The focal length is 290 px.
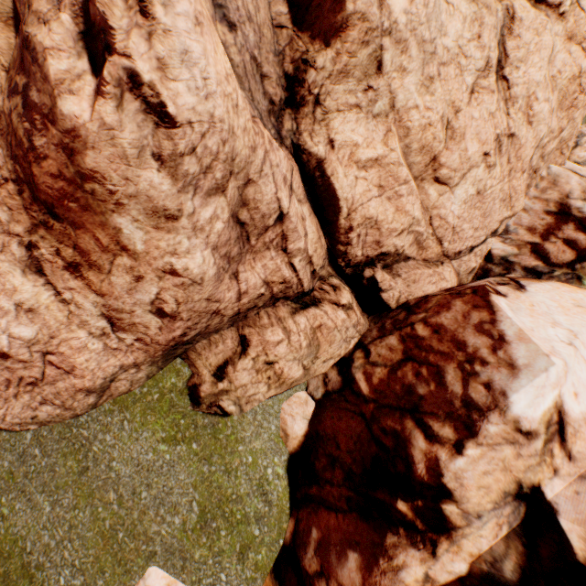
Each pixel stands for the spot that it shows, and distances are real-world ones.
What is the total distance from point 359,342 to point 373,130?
344 centimetres

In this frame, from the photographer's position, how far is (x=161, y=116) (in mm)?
2615

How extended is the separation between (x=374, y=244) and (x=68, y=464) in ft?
19.5

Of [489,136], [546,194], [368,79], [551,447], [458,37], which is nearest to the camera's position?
[551,447]

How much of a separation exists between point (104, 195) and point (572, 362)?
5575mm

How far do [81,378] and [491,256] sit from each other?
7403 mm

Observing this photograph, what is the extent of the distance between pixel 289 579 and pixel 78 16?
680cm

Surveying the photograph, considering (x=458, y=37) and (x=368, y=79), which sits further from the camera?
(x=458, y=37)

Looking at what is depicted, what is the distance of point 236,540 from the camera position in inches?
172

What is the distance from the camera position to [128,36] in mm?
2387

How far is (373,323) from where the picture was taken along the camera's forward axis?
5.44 metres

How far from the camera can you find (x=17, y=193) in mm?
3135

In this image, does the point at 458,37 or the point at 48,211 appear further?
the point at 458,37

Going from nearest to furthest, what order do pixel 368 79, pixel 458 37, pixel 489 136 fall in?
pixel 368 79, pixel 458 37, pixel 489 136

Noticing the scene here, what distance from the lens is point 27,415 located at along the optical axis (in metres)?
4.54

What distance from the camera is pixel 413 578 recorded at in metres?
3.44

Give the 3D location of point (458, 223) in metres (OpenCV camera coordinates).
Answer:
(3.05, -1.27, 5.40)

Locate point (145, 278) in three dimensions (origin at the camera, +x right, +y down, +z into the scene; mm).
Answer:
(-1794, -172, 3555)

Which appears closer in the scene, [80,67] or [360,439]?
[80,67]

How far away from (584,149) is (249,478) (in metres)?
9.52

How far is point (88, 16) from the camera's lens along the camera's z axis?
2.44m

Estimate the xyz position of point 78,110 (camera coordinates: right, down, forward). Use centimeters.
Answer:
(-185, -158, 253)

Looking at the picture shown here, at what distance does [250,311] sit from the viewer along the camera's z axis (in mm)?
4781
